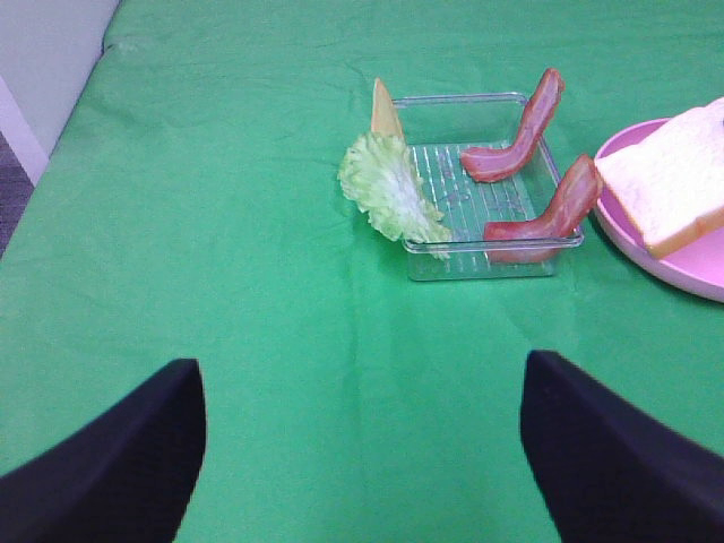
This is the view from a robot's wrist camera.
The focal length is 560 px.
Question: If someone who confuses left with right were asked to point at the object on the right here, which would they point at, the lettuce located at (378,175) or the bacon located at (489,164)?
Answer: The lettuce

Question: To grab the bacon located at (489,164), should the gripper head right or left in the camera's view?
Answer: Right

